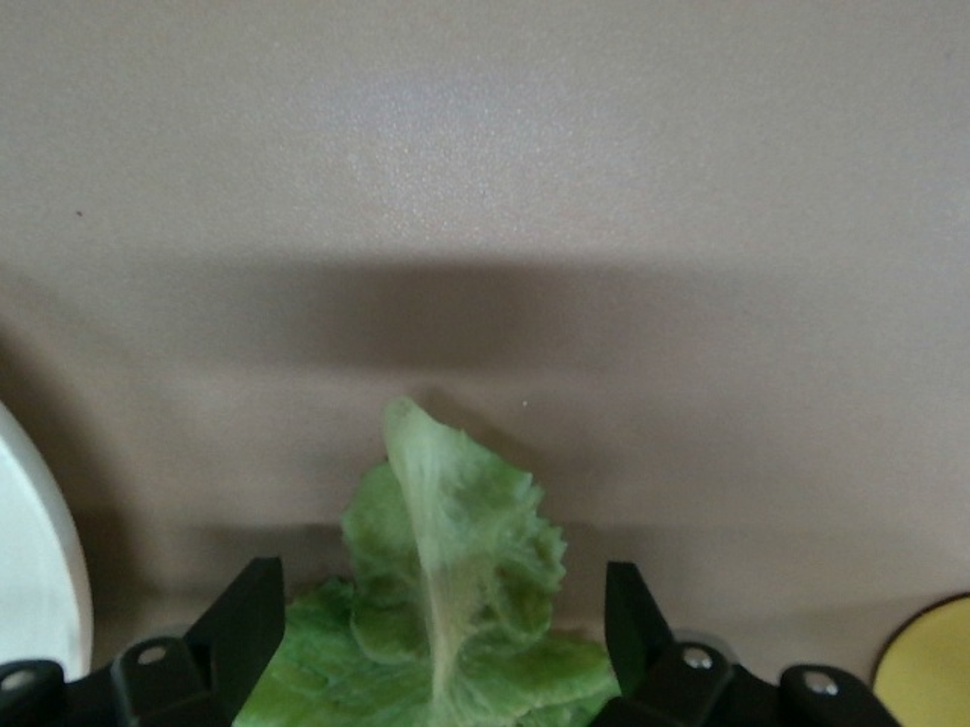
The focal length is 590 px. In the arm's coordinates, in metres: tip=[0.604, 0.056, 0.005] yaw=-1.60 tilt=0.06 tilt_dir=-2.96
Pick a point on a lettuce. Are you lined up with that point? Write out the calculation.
Lettuce: at (447, 606)
Spot straight below the gripper: (449, 579)
Gap right in the picture ≈ 0.000 m
Gap up in the picture ≈ -0.003 m
Picture right, in the arm's axes = (cos(yaw), sin(yaw)) = (cos(-1.60), sin(-1.60)) = (-0.029, -1.000)
Picture up, in the arm's axes = (-sin(yaw), cos(yaw)) = (1.000, -0.029)
Move = gap right * picture right + gap up * picture up = 0.000 * (-0.029, -1.000) + (-0.003) * (1.000, -0.029) = (-0.003, 0.000) m
Goal = tip + move = (0.604, 0.056) + (-0.003, 0.000) = (0.601, 0.056) m
Length of the move = sqrt((-0.003)^2 + 0.000^2) = 0.003 m
Lined up (within 0.02 m)? 0.003 < 0.02, so yes
